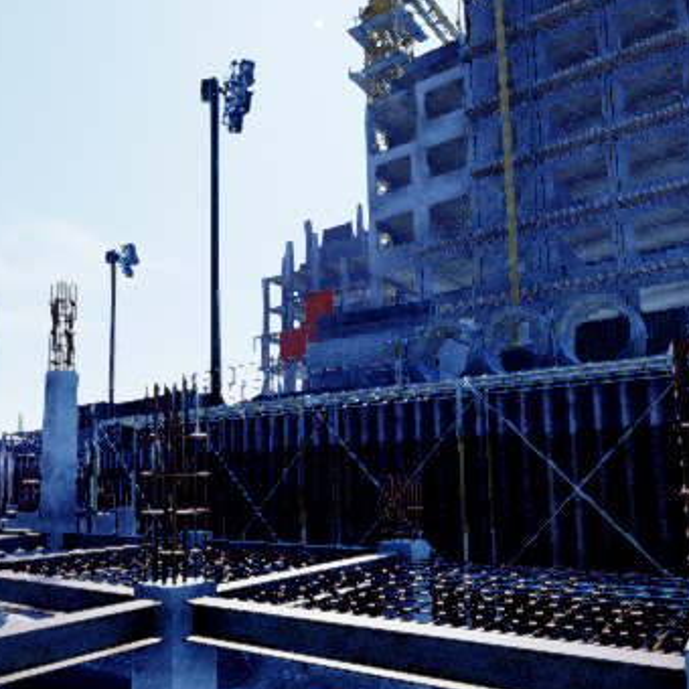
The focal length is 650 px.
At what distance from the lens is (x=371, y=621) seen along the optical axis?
5236 mm

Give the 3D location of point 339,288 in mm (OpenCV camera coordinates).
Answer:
(-789, -6133, 75921)

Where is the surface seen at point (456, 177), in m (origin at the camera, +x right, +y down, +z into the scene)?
(7.09, -10.53, 43.32)

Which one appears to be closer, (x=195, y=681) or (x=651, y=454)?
(x=195, y=681)

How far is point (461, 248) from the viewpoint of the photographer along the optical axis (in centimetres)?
4204

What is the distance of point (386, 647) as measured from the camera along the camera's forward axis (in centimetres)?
507

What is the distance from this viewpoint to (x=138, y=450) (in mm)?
32945

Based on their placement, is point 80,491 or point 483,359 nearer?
point 483,359

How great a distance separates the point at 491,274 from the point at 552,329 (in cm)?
2718

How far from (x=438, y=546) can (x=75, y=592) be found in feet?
30.3

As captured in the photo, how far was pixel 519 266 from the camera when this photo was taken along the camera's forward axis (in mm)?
46041

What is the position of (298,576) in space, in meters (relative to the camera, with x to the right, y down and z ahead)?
(-0.61, 3.04, 8.17)

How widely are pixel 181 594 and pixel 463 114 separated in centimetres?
4237

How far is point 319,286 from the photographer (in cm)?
7929

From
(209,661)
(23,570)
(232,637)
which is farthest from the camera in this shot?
(23,570)

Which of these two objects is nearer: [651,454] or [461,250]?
[651,454]

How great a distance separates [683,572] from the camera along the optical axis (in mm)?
12080

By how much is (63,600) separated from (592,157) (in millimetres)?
38240

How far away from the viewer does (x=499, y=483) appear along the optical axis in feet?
46.5

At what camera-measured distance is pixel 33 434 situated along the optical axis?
187ft

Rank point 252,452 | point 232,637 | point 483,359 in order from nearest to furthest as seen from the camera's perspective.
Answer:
point 232,637, point 483,359, point 252,452

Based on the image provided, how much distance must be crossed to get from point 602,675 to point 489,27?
46.0 metres

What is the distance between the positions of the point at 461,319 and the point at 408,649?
37309mm
